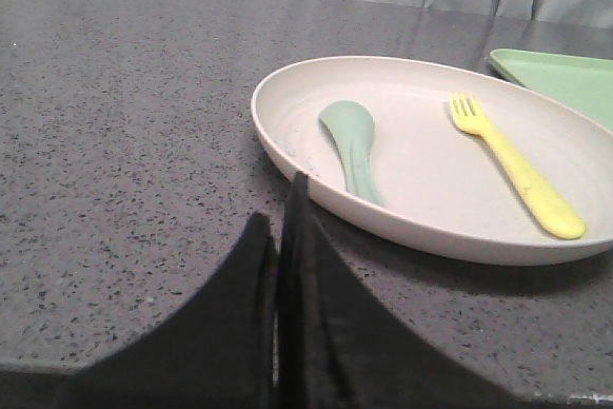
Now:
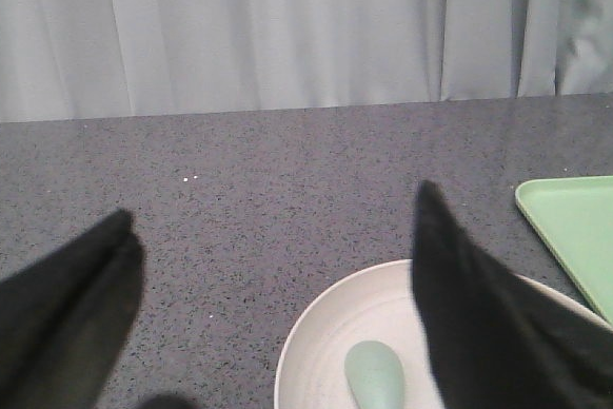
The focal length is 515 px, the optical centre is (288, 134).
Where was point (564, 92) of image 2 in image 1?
[539, 18]
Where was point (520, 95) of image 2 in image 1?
[499, 14]
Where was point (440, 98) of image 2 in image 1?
[424, 4]
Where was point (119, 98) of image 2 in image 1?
out of view
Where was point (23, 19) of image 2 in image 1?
out of view
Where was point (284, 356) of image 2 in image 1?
[261, 88]
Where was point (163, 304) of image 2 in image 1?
[138, 71]
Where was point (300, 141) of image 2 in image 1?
[285, 10]
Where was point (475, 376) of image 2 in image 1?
on the gripper
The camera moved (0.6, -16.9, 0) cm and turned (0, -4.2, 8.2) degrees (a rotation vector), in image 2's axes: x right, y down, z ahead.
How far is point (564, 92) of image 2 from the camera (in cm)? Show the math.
Match in image 1: (539, 18)
Lens distortion: small
Without the rotation = (539, 18) rotated by (0, 4.2, -8.2) degrees = (567, -25)
Disparity in y = -25 − 92 = -117 px
Pixels from centre = -25 − 134 = -159 px
Depth = (focal length × move down − pixels from centre × move ahead) / disparity = (515 × (-16.9) − (-159) × 0) / (-117) = (-8703.5 − 0) / (-117) = -8703.5 / (-117) = 74.4 cm
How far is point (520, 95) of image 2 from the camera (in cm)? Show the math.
Match in image 1: (499, 14)
Lens distortion: small
Without the rotation = (499, 14) rotated by (0, 4.2, -8.2) degrees = (524, -22)
Disparity in y = -22 − 95 = -117 px
Pixels from centre = -22 − 134 = -156 px
Depth = (focal length × move down − pixels from centre × move ahead) / disparity = (515 × (-16.9) − (-156) × 0) / (-117) = (-8703.5 − 0) / (-117) = -8703.5 / (-117) = 74.4 cm
